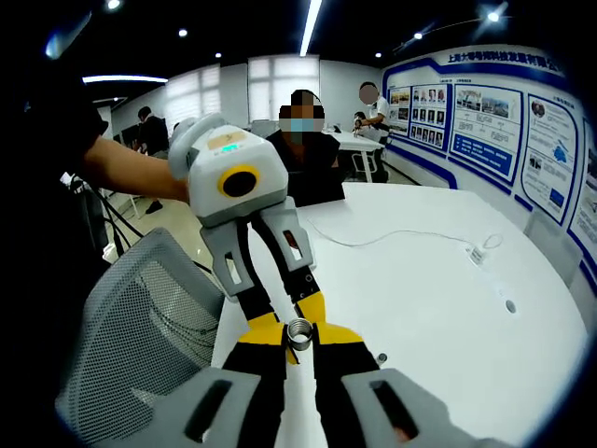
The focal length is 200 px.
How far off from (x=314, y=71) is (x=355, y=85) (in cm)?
97.1

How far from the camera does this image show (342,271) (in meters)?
0.368

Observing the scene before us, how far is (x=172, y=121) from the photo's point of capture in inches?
134.99

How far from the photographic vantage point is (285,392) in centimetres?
18.3

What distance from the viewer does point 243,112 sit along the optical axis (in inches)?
144.56

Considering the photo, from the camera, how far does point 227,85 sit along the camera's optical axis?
10.643ft

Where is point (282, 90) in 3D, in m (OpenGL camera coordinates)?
(-0.435, 3.083, -3.474)

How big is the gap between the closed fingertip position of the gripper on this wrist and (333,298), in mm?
202

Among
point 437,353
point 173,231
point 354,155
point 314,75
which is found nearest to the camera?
point 437,353

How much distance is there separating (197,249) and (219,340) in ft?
5.379

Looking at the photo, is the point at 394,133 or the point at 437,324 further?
the point at 394,133

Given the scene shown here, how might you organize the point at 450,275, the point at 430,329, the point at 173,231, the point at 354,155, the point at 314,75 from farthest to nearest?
the point at 314,75 > the point at 354,155 > the point at 173,231 > the point at 450,275 > the point at 430,329

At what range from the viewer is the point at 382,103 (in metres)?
2.175

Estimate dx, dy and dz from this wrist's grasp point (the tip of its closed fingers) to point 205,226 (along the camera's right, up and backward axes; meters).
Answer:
(-0.081, 0.066, -0.019)

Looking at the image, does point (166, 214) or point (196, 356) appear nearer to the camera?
point (196, 356)

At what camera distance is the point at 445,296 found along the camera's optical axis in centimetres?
29.1

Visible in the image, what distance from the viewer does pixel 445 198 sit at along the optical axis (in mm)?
698

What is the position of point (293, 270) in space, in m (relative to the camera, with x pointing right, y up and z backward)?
(-0.007, -0.029, -0.146)

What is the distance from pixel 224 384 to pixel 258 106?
15.290 feet

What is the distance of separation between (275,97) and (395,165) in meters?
3.023

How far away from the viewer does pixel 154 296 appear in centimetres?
21.1

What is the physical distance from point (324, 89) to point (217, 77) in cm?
242.3

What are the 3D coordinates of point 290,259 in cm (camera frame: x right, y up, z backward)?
(-0.9, -2.2, -14.9)

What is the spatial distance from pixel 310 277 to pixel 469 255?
19.70 inches

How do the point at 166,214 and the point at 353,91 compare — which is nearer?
the point at 166,214

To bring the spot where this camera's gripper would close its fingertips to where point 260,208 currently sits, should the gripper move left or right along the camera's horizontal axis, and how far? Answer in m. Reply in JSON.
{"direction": "left", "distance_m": 0.038}

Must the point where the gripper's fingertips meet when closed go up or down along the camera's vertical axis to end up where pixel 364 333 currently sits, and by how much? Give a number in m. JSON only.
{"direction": "down", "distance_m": 0.090}
